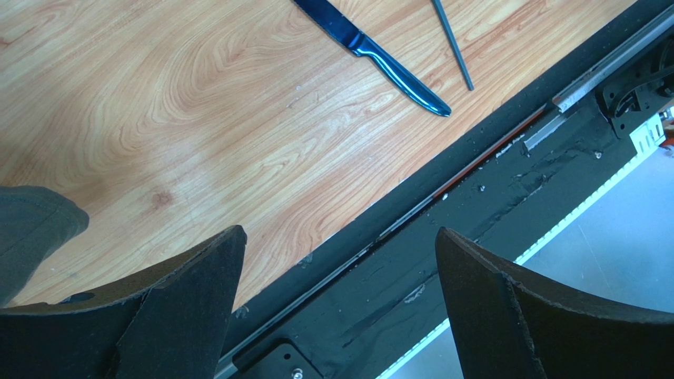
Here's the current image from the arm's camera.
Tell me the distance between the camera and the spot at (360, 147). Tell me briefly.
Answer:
Roughly 0.310 metres.
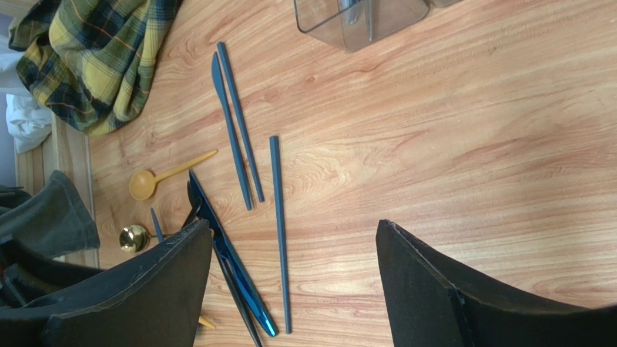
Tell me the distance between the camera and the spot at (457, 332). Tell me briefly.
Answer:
Roughly 0.073 metres.
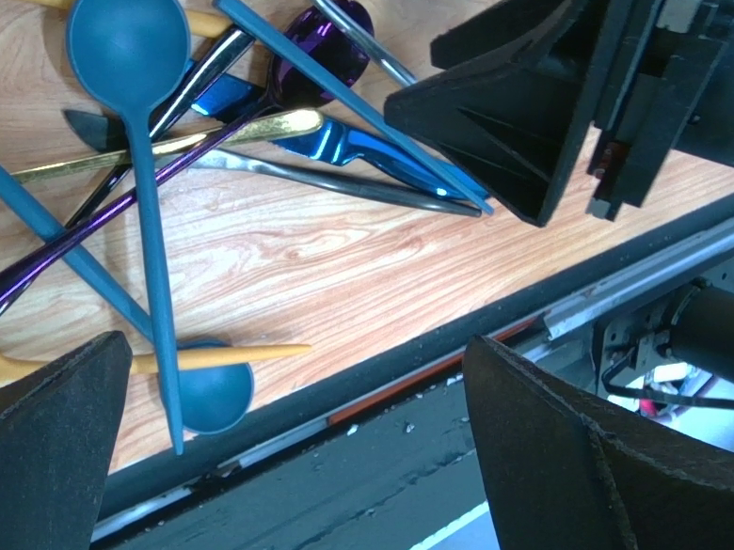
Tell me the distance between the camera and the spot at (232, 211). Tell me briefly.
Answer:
Roughly 0.256 metres.
